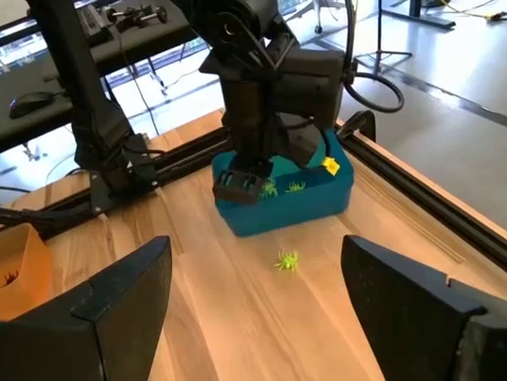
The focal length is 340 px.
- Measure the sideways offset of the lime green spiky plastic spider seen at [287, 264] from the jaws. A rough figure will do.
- right: 6 cm
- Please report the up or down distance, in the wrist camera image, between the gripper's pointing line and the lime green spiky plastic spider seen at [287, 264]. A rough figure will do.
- down: 18 cm
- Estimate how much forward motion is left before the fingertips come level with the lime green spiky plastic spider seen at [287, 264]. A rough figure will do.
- 28 cm
